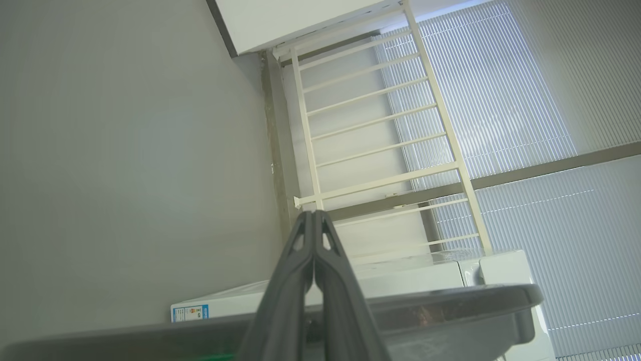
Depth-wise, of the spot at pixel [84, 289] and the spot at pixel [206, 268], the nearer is the spot at pixel [84, 289].
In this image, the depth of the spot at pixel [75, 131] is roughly 50 centimeters.
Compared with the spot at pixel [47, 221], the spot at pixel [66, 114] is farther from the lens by 7 centimeters.
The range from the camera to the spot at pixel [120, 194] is 56 centimeters.
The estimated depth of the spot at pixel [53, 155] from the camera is 45 centimeters.
